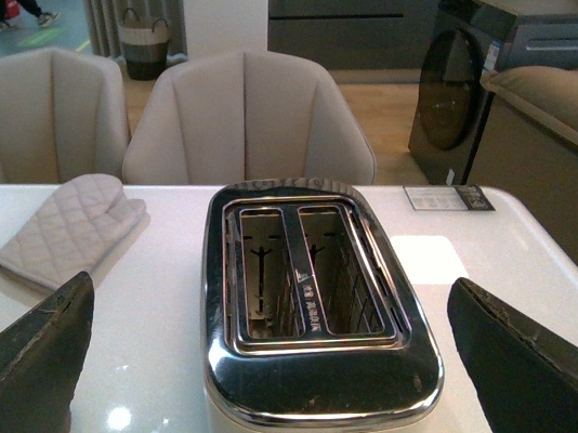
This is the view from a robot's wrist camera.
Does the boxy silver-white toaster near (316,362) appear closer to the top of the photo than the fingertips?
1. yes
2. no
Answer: 2
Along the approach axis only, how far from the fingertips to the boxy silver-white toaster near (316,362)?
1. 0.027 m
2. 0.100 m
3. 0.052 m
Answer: 2
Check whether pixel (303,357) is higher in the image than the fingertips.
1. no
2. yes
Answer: 1
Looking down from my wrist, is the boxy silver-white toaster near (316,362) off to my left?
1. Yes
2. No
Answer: 2
